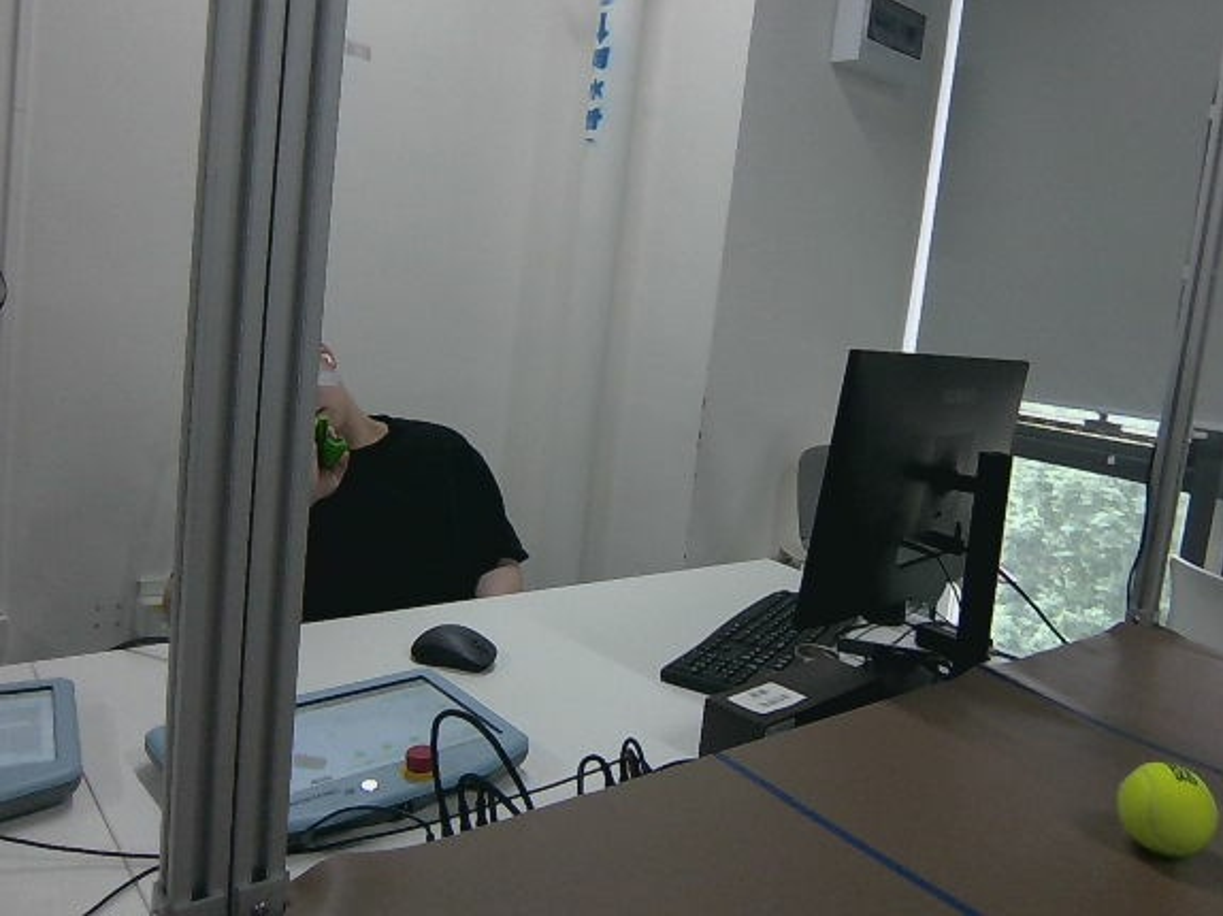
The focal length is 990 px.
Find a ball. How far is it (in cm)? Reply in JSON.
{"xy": [1166, 808], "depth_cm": 73.2}
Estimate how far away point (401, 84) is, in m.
2.401
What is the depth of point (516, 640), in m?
1.323
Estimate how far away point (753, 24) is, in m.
2.335
